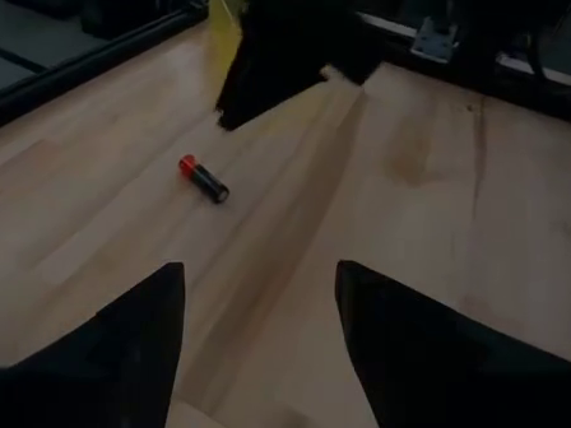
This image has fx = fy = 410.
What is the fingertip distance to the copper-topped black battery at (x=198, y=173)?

About 22.3 centimeters straight-line.

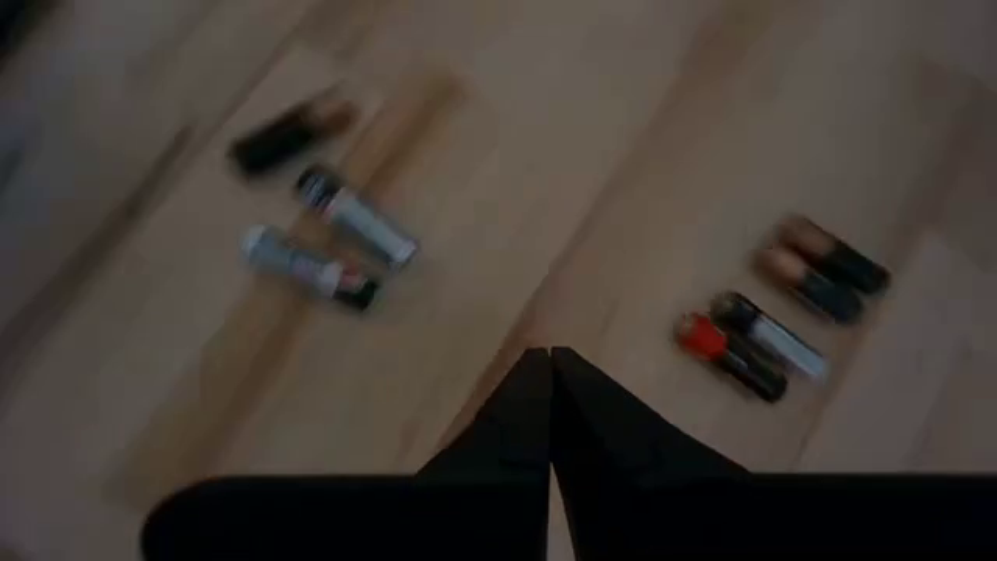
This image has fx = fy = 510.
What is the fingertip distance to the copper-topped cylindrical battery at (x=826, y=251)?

About 16.7 centimeters straight-line.

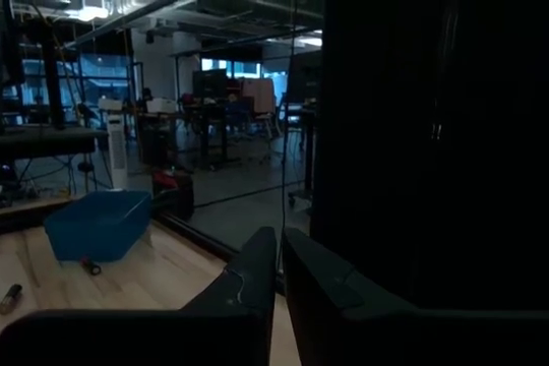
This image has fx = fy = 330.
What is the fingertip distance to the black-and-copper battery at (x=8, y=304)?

About 44.1 centimeters straight-line.

